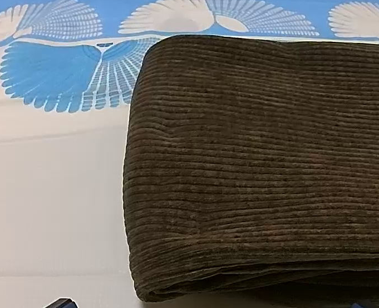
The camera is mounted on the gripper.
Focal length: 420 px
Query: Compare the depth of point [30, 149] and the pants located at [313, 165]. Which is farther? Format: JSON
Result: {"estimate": "point [30, 149]"}
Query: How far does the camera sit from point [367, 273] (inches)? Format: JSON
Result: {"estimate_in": 9.5}
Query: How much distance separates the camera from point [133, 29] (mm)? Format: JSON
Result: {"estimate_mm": 558}
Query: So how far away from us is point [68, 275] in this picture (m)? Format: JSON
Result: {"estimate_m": 0.278}
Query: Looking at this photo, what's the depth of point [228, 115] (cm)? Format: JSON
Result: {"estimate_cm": 30.9}
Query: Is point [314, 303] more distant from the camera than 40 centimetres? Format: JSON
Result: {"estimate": false}
